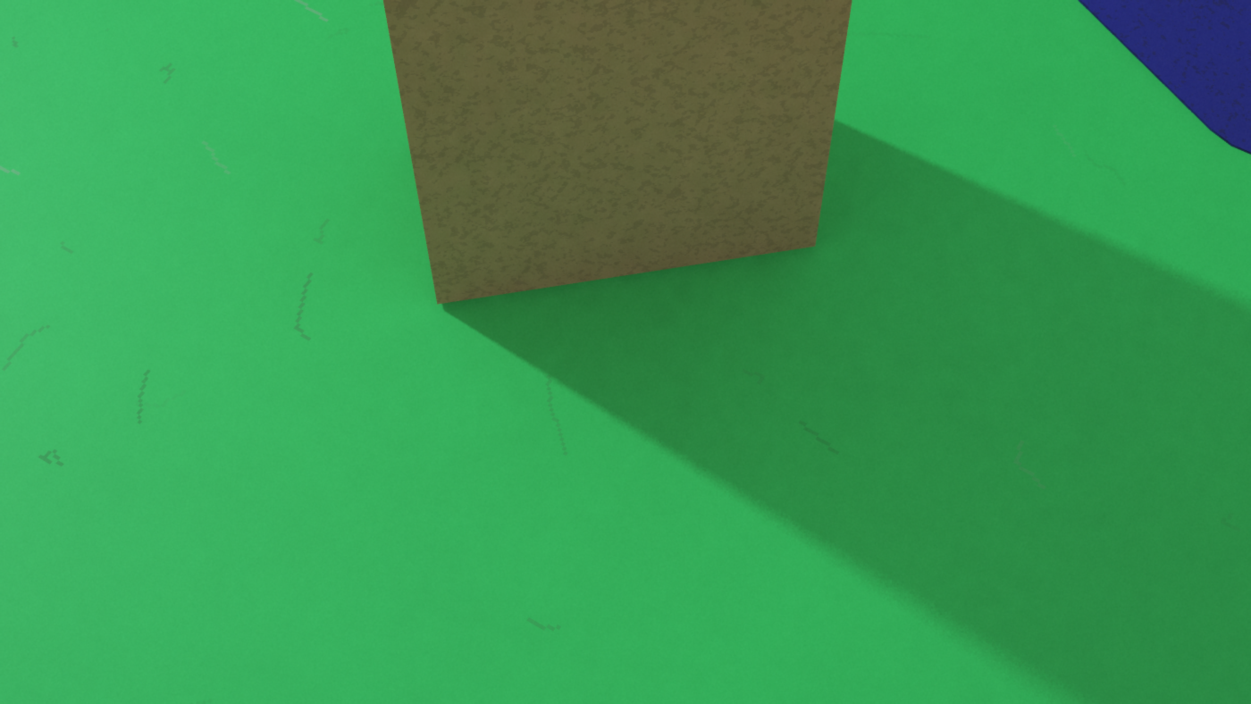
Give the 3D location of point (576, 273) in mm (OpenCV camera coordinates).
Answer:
(-9, -15, 329)

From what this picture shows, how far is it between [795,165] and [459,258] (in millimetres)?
64

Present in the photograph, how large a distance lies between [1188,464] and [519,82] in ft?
0.45

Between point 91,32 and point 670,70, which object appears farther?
point 91,32

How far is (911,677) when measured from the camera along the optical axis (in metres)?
0.29

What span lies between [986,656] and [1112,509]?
3.8 cm

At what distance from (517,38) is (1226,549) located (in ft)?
0.50

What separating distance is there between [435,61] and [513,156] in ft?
0.09

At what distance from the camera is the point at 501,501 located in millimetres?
307

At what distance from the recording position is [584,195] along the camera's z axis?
12.13 inches

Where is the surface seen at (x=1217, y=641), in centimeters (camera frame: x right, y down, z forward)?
(10.1, 4.9, 29.2)

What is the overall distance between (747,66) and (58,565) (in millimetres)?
147

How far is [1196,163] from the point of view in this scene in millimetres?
347

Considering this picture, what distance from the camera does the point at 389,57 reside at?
36.3 centimetres

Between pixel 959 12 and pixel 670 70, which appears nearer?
pixel 670 70

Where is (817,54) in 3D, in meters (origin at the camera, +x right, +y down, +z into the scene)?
(0.032, -0.050, 0.287)

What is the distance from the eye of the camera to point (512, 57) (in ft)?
0.90

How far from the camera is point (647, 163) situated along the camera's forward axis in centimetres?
30.4

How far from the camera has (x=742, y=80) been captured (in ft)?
0.95

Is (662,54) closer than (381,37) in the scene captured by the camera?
Yes

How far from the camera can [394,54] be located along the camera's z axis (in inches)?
10.59
